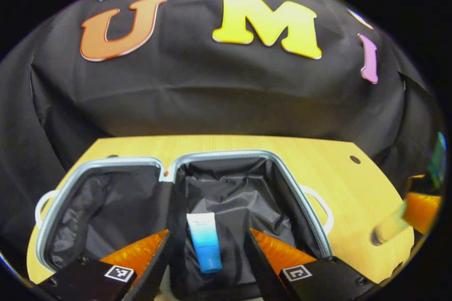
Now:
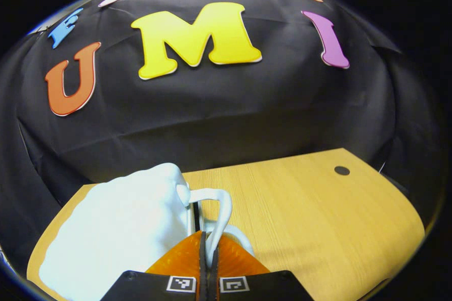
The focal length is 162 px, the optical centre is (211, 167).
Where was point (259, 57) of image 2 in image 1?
[319, 56]
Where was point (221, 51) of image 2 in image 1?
[292, 41]
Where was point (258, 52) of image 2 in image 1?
[320, 52]
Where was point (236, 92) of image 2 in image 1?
[295, 77]
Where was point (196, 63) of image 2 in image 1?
[269, 43]
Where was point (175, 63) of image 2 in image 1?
[252, 37]
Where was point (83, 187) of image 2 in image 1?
[99, 142]
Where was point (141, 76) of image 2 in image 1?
[215, 37]
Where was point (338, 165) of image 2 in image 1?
[352, 155]
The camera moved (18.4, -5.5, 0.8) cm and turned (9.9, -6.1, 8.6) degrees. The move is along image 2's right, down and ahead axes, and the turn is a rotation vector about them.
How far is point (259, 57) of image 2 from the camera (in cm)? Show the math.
Same point in image 1: (319, 56)
Lens distortion: too large to triangulate
Depth ~ 33.4 cm
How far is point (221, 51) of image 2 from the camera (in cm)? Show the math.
Same point in image 1: (292, 41)
Lens distortion: too large to triangulate
Depth ~ 32.9 cm
